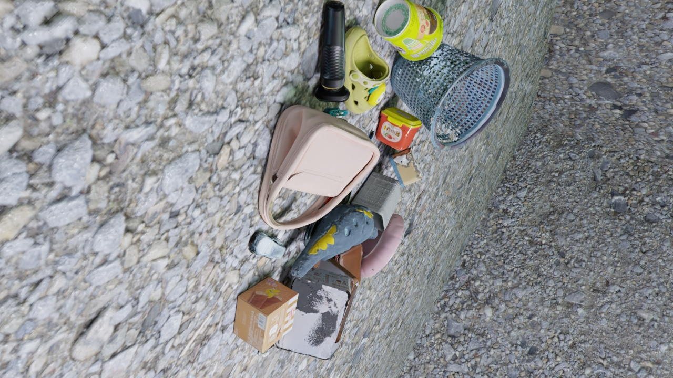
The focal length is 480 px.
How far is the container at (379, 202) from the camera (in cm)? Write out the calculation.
Edge pixels: (374, 172), (382, 231)
True size across the view: about 15.1 cm
Size in pixels = sqrt((382 - 374)^2 + (231 - 172)^2) = 60 px
Distance from the camera = focal length * true size / size in pixels = 480 * 15.1 / 60 = 120.8 cm
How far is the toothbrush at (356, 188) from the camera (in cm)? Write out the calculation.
Edge pixels: (374, 132), (345, 204)
True size across the view: about 18.2 cm
Size in pixels = sqrt((374 - 345)^2 + (204 - 132)^2) = 78 px
Distance from the camera = focal length * true size / size in pixels = 480 * 18.2 / 78 = 112.0 cm
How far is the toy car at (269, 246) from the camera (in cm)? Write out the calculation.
Edge pixels: (250, 239), (284, 253)
True size across the view: about 6.8 cm
Size in pixels = sqrt((284 - 250)^2 + (253 - 239)^2) = 37 px
Distance from the camera = focal length * true size / size in pixels = 480 * 6.8 / 37 = 88.2 cm
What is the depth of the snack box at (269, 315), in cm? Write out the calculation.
Edge pixels: (283, 284), (244, 341)
True size across the view: about 13.4 cm
Size in pixels = sqrt((283 - 244)^2 + (341 - 284)^2) = 69 px
Distance from the camera = focal length * true size / size in pixels = 480 * 13.4 / 69 = 93.2 cm
